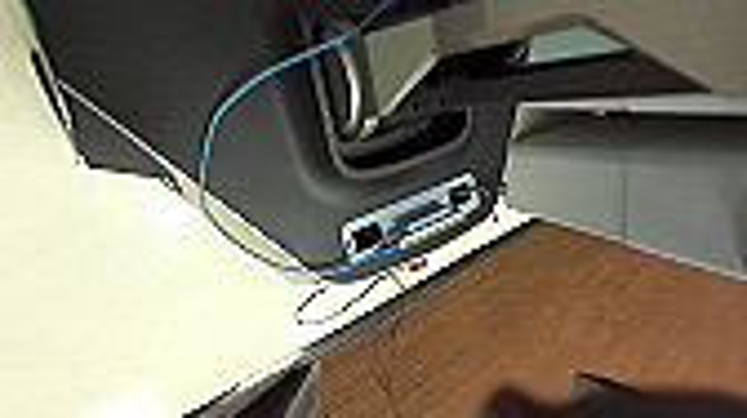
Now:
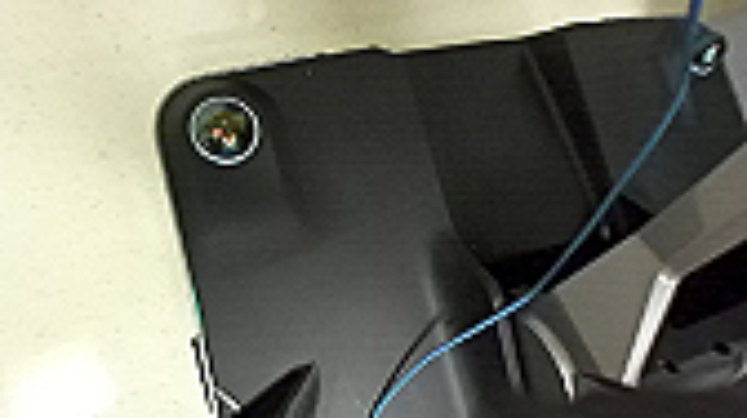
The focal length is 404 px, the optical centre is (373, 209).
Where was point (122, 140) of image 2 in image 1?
out of view
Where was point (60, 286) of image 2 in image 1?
out of view
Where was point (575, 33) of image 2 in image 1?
out of view
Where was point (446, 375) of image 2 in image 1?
[271, 93]
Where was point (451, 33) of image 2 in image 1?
out of view
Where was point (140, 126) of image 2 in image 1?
out of view
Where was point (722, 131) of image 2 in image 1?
out of view
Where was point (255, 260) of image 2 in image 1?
out of view
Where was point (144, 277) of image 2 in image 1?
out of view
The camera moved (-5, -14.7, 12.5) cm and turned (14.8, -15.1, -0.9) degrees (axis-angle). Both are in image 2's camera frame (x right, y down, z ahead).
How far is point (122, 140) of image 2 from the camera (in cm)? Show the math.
Match in image 1: out of view, so can't triangulate
Depth ≈ 56.8 cm
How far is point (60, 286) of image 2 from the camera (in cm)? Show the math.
Match in image 1: out of view, so can't triangulate
Depth ≈ 54.7 cm
